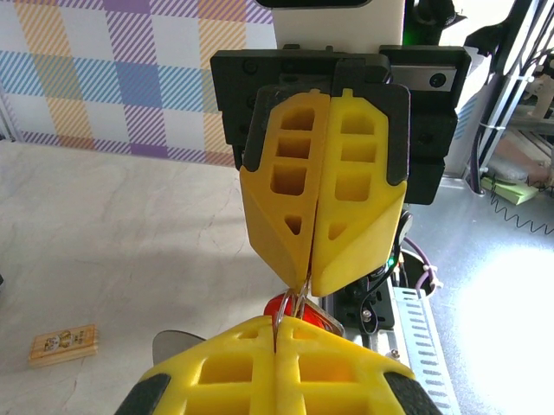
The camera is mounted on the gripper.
Prompt: Find the depth of the surface at <446, 50>.
(a) 23 centimetres
(b) 7 centimetres
(c) 43 centimetres
(d) 13 centimetres
Response: (d)

Prompt: nearer the camera? the surface at <455, 289> or the surface at <116, 85>
(a) the surface at <455, 289>
(b) the surface at <116, 85>
Response: (a)

Prompt: Which one is less deep in the scene, the surface at <455, 362> or the surface at <48, 84>?
(a) the surface at <455, 362>
(b) the surface at <48, 84>
Response: (a)

Prompt: Which sits closer to the camera, the surface at <501, 315> or the surface at <143, 170>, in this frame?
(a) the surface at <143, 170>
(b) the surface at <501, 315>
Response: (b)

Prompt: How far is the surface at <116, 85> from the surface at <455, 289>?
(a) 35 centimetres
(b) 72 centimetres
Response: (b)

